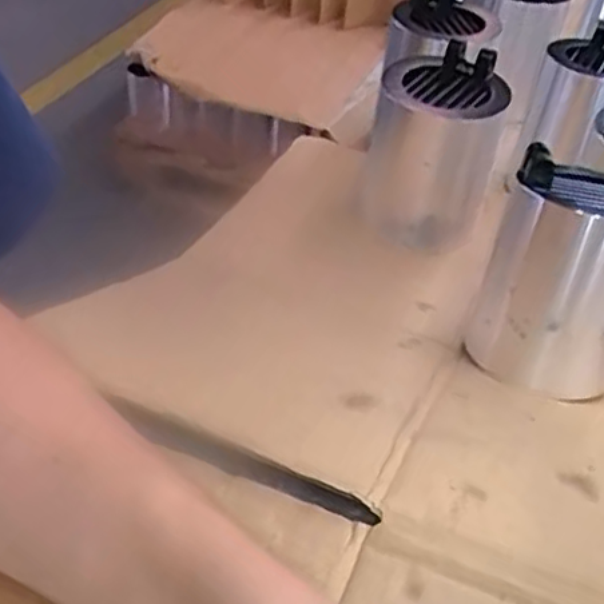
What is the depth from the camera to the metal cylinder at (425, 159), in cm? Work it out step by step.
Edges: (459, 42), (412, 248)
Real span across the line of sight ≈ 15.2 cm
Span in pixels = √((459 − 412)² + (248 − 42)²) = 211 px
Focal length ≈ 760 px
Distance = focal length × real span ÷ span in pixels = 760 × 15.2 ÷ 211 = 54.7 cm
